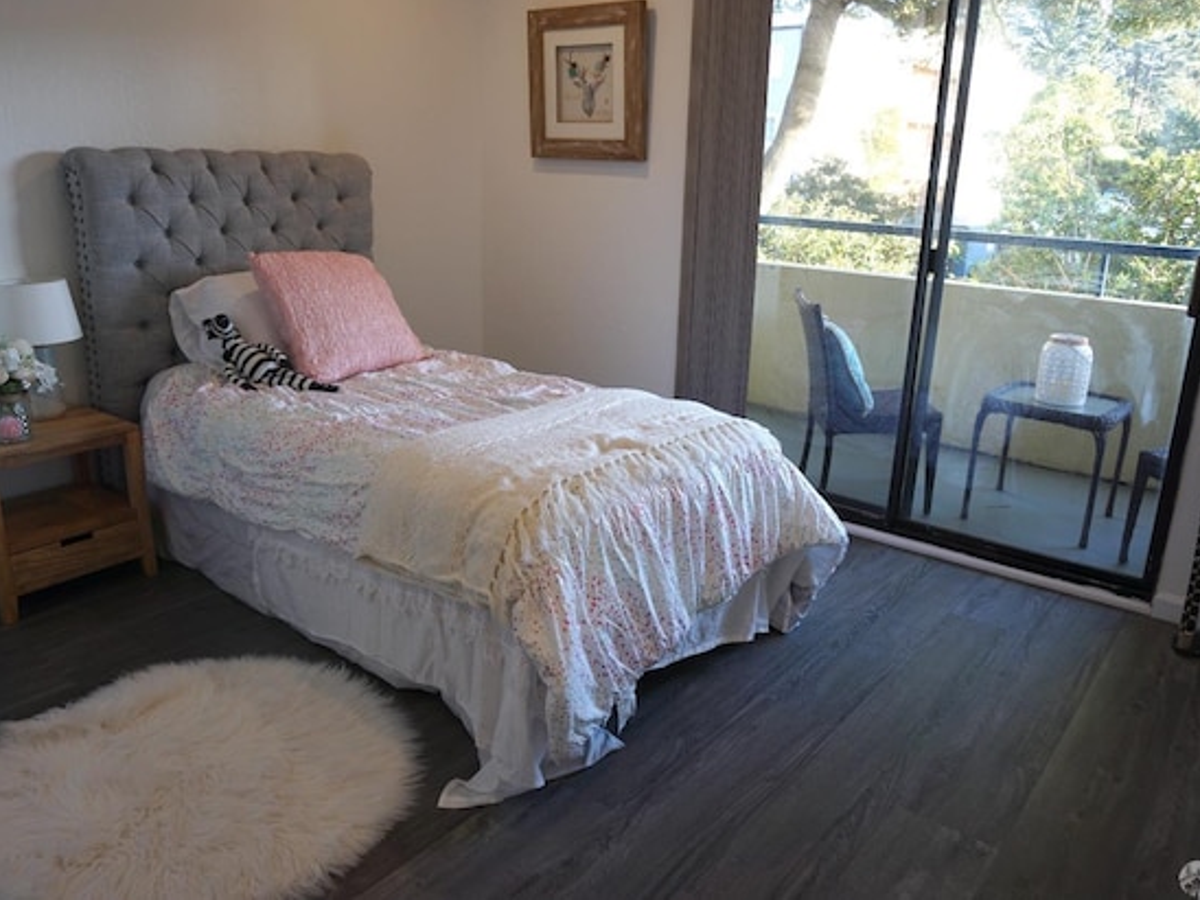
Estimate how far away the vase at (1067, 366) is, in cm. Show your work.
Endpoints: (1063, 332), (1064, 408)
Physical size ~ 26.4 cm
Apparent size = sqrt((1064 - 1063)**2 + (408 - 332)**2) = 76 px
Focal length ~ 910 px
Depth = focal length * physical size / apparent size = 910 * 26.4 / 76 = 316.1 cm
